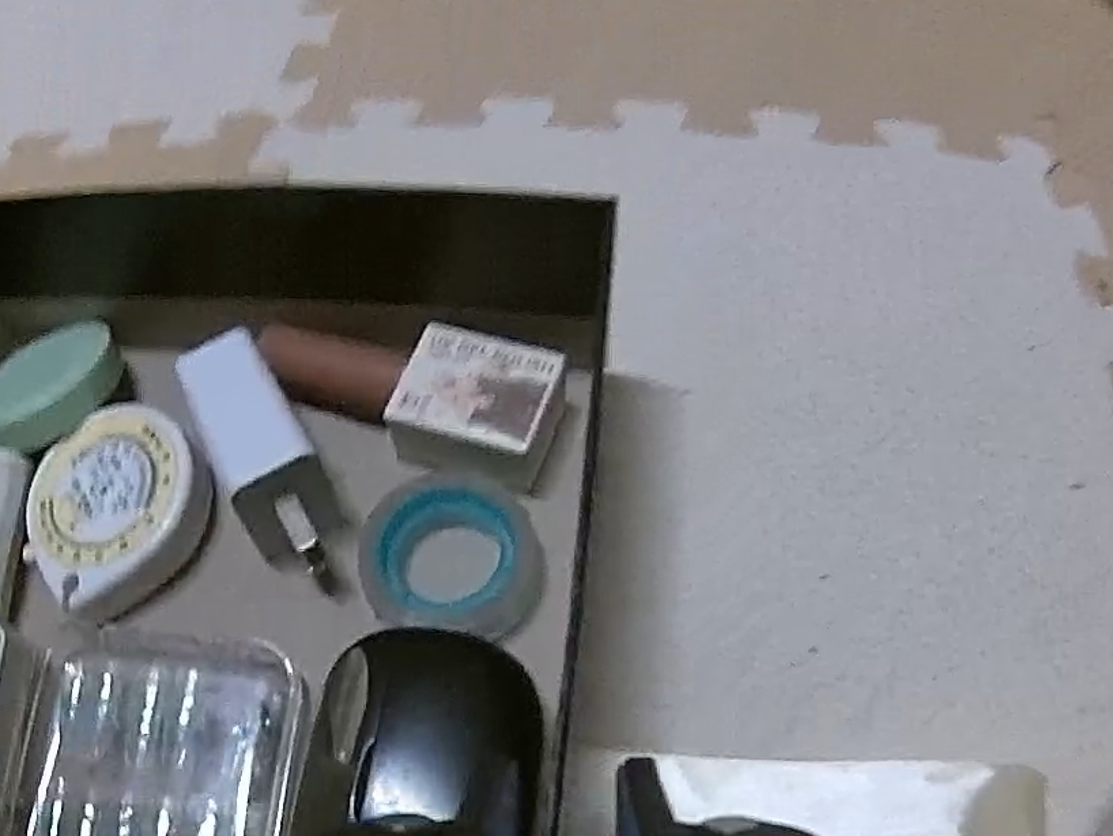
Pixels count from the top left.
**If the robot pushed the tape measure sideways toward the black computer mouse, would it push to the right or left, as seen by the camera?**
right

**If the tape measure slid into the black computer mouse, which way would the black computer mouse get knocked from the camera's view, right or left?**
right

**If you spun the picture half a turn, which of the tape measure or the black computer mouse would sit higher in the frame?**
the black computer mouse

